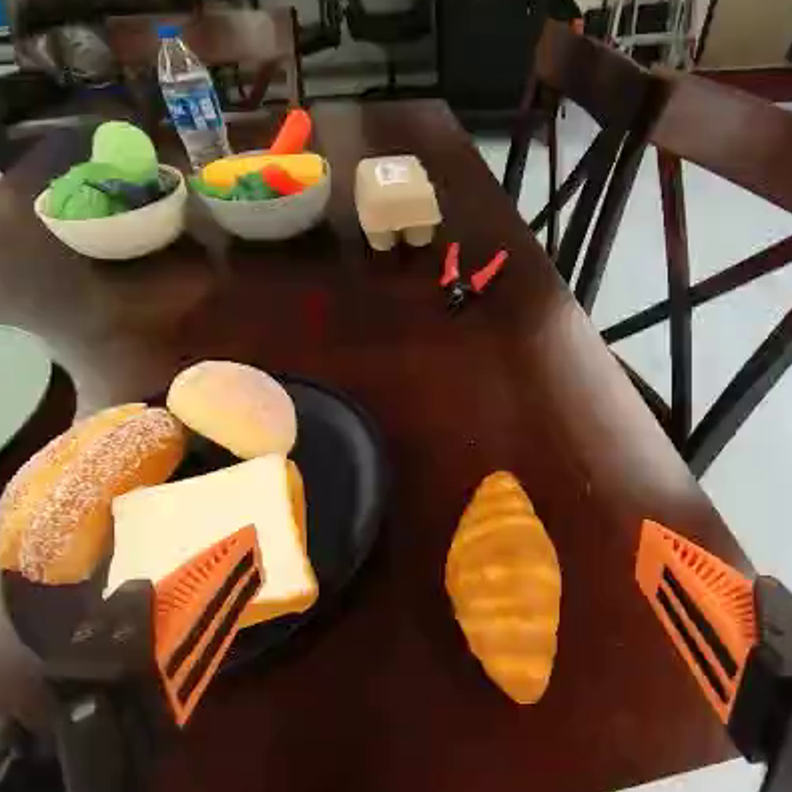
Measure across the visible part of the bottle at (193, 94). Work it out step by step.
Physical span ≈ 6.7 cm
Edges: (164, 103), (214, 88)
Span in the image = √((214 - 164)² + (103 - 88)²) = 52 px
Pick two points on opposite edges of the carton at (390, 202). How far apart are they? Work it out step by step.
Physical span ≈ 9.6 cm
Edges: (355, 206), (435, 197)
Span in the image = √((435 - 355)² + (206 - 197)²) = 81 px
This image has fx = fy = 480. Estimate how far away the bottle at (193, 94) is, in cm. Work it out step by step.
Distance = focal length × physical span / span in the image = 480 × 6.7 / 52 = 61.8 cm
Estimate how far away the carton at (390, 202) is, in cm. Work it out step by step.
Distance = focal length × physical span / span in the image = 480 × 9.6 / 81 = 56.9 cm
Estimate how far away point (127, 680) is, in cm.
10.8
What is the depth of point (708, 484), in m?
1.250
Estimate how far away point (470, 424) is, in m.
0.409
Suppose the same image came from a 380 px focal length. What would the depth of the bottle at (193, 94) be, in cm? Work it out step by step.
Distance = focal length × physical span / span in the image = 380 × 6.7 / 52 = 49.0 cm
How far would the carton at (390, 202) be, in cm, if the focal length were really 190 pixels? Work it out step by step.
Distance = focal length × physical span / span in the image = 190 × 9.6 / 81 = 22.5 cm
